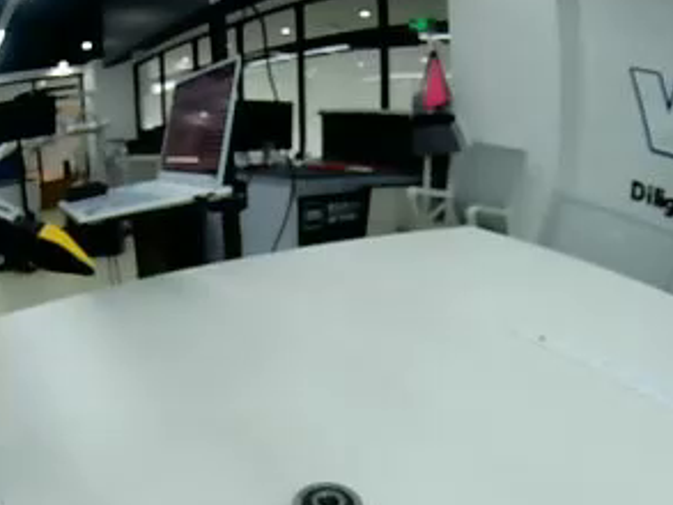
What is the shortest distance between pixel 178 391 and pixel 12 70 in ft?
15.352

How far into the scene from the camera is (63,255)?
0.285 meters

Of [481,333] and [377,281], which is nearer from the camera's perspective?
[481,333]

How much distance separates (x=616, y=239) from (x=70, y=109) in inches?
171.80

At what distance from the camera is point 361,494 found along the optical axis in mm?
287

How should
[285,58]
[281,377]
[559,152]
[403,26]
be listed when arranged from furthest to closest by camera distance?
[285,58] > [403,26] > [559,152] > [281,377]

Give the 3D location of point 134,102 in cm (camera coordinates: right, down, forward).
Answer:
(-183.3, -153.1, 425.3)

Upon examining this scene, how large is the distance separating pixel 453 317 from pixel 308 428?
1.014 feet

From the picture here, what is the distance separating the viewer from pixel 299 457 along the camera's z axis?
1.043 feet

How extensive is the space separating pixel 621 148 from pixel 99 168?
3517mm

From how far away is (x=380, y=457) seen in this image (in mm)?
326

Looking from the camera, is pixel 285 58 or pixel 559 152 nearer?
pixel 559 152

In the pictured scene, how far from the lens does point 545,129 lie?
2129 mm

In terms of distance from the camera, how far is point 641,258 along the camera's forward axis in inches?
42.35

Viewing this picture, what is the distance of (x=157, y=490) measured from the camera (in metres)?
0.268

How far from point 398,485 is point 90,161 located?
3833mm

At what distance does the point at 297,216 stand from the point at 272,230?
12.1cm

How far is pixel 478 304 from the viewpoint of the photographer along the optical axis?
0.669 m

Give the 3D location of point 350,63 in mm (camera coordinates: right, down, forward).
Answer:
(151, -1412, 3428)

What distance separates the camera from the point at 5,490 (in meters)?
0.242

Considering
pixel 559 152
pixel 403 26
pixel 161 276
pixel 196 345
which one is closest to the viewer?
pixel 196 345

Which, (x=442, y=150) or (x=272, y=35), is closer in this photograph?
(x=442, y=150)

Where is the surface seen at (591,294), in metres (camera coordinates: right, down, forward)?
(0.463, 0.050, 0.793)
